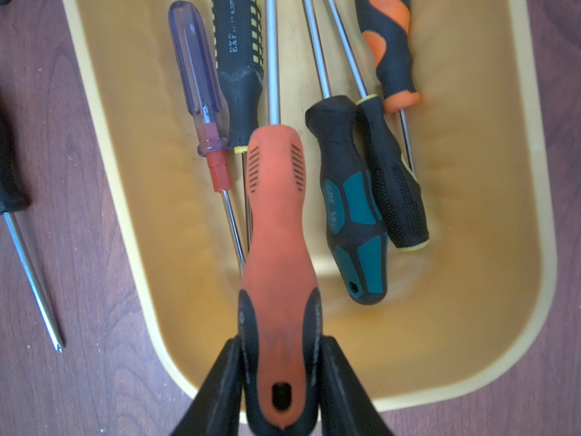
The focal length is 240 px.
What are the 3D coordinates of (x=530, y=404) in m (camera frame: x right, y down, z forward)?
(0.163, 0.118, 0.174)

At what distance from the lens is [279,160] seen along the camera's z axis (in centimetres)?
8.8

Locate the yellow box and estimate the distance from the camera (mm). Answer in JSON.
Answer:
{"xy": [541, 226], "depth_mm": 93}

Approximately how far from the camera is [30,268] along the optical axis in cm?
16.9

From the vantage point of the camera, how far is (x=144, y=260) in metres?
0.102

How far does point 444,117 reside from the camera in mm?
128

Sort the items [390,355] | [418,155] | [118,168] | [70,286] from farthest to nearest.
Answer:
[70,286]
[418,155]
[390,355]
[118,168]

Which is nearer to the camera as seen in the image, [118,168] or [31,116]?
[118,168]

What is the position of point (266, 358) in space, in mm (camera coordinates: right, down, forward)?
(-7, 38, 71)

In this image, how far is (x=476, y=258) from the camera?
0.411 feet

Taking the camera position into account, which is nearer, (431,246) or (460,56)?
(460,56)

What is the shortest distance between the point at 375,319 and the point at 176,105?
6.64 inches

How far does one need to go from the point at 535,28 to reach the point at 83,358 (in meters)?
0.362

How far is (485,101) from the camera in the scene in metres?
0.104

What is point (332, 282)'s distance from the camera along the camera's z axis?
0.160m

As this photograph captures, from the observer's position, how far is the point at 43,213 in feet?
0.544

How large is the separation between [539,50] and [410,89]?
0.090 metres

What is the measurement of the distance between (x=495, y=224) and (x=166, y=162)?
0.160 metres

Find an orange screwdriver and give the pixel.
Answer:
[276, 226]
